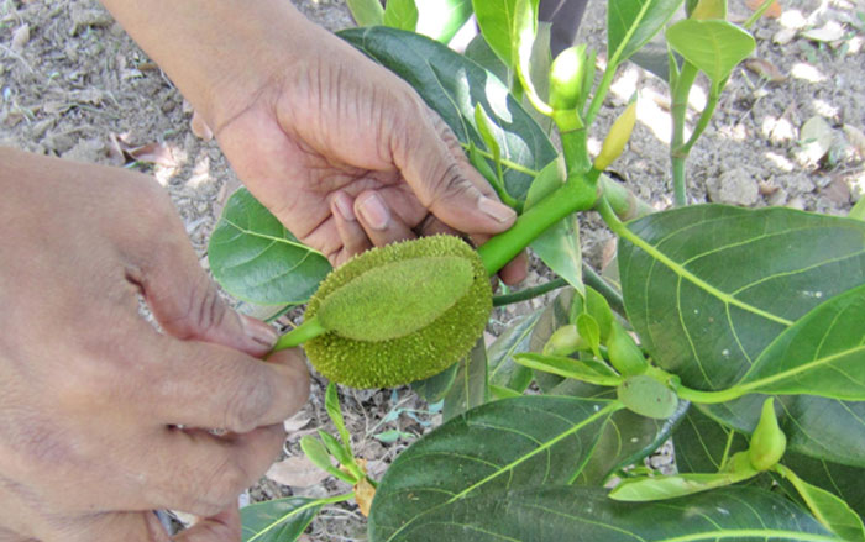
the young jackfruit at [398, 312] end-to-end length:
68 mm
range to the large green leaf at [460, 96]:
418 mm
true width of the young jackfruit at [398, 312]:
48 mm
